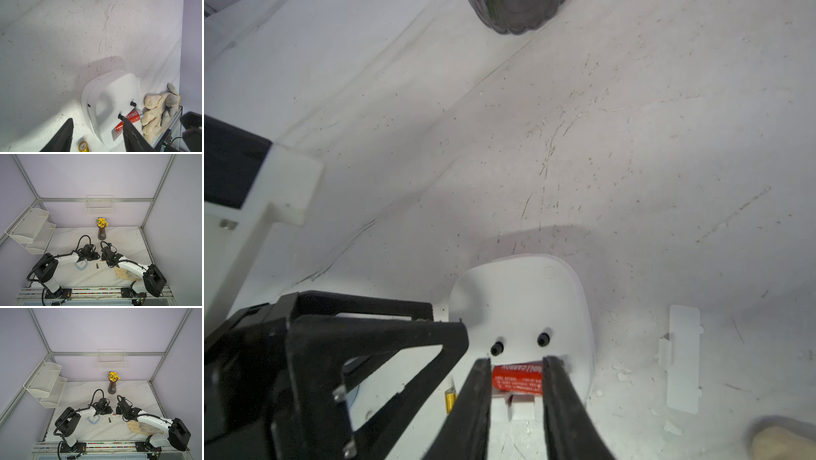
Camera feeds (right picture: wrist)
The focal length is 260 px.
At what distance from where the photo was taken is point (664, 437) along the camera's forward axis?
15.9 cm

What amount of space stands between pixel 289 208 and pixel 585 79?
219 mm

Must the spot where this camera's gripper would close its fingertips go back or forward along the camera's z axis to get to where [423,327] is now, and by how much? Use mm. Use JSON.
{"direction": "forward", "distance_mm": 36}

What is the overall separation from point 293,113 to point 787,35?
0.503 metres

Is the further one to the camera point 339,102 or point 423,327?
point 339,102

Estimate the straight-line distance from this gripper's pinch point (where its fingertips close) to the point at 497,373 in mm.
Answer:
67

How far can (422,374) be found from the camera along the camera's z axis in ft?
0.435

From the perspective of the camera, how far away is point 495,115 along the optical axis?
9.32 inches

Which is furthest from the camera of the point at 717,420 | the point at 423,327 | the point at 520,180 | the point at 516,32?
the point at 516,32

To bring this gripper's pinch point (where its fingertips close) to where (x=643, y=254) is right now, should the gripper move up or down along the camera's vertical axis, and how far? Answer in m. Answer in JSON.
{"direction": "up", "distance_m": 0.033}

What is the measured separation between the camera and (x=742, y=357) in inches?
6.02

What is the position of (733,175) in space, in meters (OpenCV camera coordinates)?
(0.150, -0.035, 0.170)

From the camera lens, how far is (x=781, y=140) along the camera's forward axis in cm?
16.4

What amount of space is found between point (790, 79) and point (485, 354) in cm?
26.4

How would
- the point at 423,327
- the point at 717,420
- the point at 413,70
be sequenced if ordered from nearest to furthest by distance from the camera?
1. the point at 423,327
2. the point at 717,420
3. the point at 413,70

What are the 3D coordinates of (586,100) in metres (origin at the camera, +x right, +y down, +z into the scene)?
(0.064, -0.100, 0.211)

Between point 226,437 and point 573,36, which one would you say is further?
point 573,36

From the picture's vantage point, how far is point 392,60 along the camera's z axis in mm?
293

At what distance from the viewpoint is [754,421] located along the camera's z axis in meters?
0.147

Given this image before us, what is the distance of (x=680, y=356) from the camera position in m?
0.162

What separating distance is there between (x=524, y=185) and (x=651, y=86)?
0.121 metres

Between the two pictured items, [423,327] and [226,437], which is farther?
[423,327]

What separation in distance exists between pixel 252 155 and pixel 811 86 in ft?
1.033

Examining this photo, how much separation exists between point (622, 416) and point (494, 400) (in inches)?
3.30

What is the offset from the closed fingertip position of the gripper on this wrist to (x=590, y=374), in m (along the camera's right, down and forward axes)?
(0.043, 0.027, 0.049)

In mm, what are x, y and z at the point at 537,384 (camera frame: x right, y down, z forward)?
(16, 80, 145)

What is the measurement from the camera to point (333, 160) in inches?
11.66
